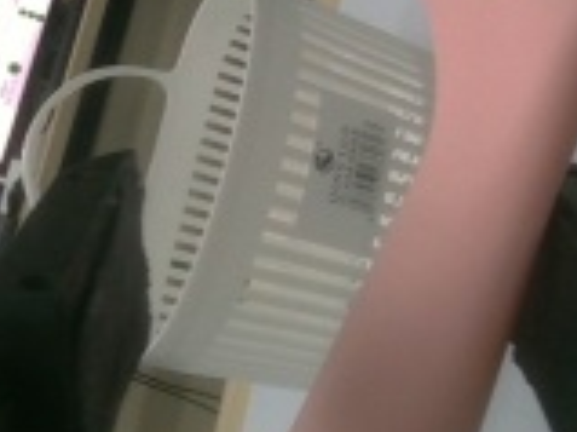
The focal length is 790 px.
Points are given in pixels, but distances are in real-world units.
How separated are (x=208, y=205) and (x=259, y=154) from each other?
11.0 centimetres

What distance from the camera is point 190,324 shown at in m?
0.260

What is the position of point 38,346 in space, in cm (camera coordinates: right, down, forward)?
(-2.3, 1.2, 7.1)

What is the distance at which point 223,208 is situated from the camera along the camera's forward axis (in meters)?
0.246

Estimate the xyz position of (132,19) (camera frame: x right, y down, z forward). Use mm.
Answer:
(-304, -381, 1494)

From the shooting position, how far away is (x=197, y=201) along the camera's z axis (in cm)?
35.3

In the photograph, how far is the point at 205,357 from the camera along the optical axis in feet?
0.912

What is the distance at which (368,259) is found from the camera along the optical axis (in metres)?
0.269

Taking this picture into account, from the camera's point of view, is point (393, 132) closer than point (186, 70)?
Yes

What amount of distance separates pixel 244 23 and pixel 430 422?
28.4cm

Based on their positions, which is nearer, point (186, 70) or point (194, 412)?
point (186, 70)

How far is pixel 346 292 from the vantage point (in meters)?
0.270

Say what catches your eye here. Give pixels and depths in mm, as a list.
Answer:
- handle (437, 274): 89 mm

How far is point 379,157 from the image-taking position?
269mm

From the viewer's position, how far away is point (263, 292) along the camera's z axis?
26.0 centimetres

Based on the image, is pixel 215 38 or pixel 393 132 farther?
pixel 215 38

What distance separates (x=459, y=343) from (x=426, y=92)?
0.696ft

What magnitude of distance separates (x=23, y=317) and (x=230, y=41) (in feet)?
0.975
